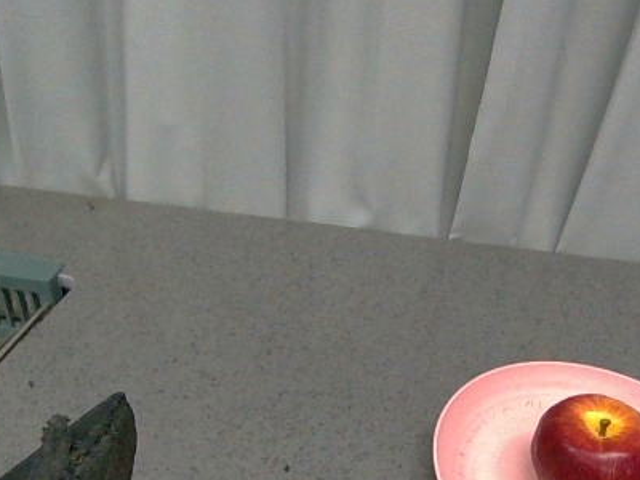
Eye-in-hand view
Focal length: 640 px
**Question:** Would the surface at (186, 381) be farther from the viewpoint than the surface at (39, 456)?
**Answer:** Yes.

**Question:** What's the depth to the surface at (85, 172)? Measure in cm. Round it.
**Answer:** Looking through the camera, the surface at (85, 172) is about 83 centimetres away.

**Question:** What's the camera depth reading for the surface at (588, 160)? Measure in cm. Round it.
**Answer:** The surface at (588, 160) is at a depth of 70 centimetres.

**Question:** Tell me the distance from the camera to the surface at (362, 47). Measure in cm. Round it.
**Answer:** The surface at (362, 47) has a depth from the camera of 69 centimetres.

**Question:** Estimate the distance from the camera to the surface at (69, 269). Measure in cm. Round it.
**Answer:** The surface at (69, 269) has a depth from the camera of 68 centimetres.

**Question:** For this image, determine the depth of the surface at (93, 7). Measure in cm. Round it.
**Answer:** From the lens, the surface at (93, 7) is about 73 centimetres away.

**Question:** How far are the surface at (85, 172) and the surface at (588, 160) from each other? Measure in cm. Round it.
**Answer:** From the surface at (85, 172) to the surface at (588, 160) it is 61 centimetres.

